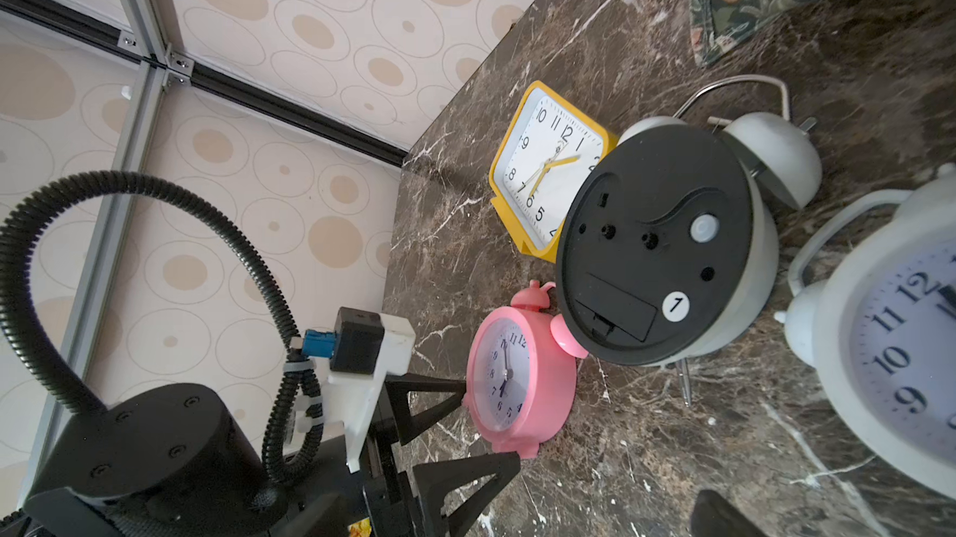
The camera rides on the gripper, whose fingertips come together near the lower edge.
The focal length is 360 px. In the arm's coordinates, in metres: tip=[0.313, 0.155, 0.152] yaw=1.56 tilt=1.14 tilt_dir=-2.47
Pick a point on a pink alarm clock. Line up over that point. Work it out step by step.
Pink alarm clock: at (521, 373)
Going straight down, the gripper lands at: (758, 478)
Gap right in the image ≈ -0.154 m
Gap up in the image ≈ 0.062 m
Image right, in the arm's axes = (cos(yaw), sin(yaw)) = (cos(1.56), sin(1.56)) = (0.011, 1.000)
Image up, in the arm's axes = (-sin(yaw), cos(yaw)) = (-1.000, 0.011)
Move = gap right × image right + gap up × image up = -0.154 × (0.011, 1.000) + 0.062 × (-1.000, 0.011) = (-0.064, -0.153) m
Target = tip + move = (0.313, 0.155) + (-0.064, -0.153) = (0.249, 0.002) m
Length of the move = √((-0.064)² + (-0.153)²) = 0.166 m
Lined up already (within 0.02 m)? 0.166 ≥ 0.02, so no
